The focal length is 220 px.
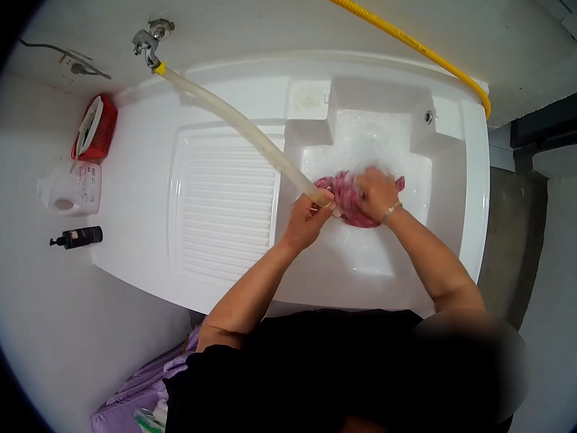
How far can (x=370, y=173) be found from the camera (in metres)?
0.447

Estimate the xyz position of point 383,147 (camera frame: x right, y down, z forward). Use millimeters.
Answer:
(244, -180, 515)

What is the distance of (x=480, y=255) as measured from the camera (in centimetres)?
33.9

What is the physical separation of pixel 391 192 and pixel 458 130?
0.717 ft

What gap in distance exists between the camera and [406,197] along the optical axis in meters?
0.533

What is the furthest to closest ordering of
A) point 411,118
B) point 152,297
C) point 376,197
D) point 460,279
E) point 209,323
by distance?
point 152,297
point 411,118
point 376,197
point 209,323
point 460,279

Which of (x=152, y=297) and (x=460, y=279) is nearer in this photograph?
(x=460, y=279)

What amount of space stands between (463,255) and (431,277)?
13.8cm

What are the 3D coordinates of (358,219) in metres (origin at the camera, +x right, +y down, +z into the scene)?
(0.163, 0.008, 0.502)

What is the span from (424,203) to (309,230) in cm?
37.0

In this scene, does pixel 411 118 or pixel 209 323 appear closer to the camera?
pixel 209 323

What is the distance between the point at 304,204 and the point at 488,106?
0.488m

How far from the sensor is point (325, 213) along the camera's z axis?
0.380m

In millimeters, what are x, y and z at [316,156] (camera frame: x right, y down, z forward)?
(74, -163, 582)

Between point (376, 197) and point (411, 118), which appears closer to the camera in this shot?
point (376, 197)

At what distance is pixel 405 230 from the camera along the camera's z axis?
1.221 ft

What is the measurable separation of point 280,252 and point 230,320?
14.4 cm

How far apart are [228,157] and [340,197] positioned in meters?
0.259

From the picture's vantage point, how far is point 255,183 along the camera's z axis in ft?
1.464

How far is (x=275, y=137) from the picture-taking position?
1.454 ft

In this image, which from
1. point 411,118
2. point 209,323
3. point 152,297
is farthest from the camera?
point 152,297

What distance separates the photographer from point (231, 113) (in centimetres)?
37.0

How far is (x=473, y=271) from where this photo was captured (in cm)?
34.6
